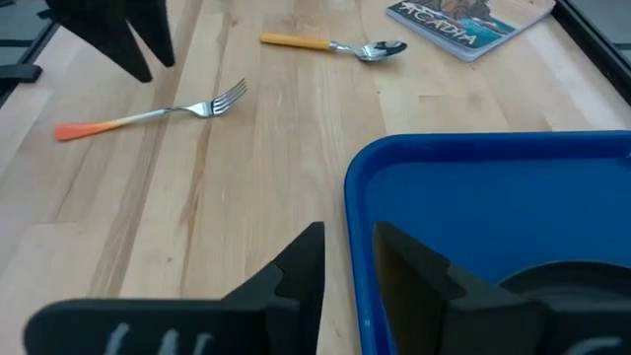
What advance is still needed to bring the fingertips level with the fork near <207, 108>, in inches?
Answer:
10 in forward.
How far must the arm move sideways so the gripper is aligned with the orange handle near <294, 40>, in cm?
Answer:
My estimate is 4 cm left.
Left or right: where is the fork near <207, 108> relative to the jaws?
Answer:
Left for the fork near <207, 108>.
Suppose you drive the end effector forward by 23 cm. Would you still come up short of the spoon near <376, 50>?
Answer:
Yes.
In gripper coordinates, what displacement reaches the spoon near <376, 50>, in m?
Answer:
The hand-frame displacement from the fingertips to the spoon near <376, 50> is 0.06 m right, 0.07 m up and 0.33 m forward.
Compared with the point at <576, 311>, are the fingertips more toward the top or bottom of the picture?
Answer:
The fingertips are closer to the top edge than the point at <576, 311>.
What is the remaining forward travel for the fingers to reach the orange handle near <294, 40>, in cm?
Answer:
35 cm more.
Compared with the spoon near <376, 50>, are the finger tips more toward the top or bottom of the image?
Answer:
The finger tips are closer to the bottom edge than the spoon near <376, 50>.
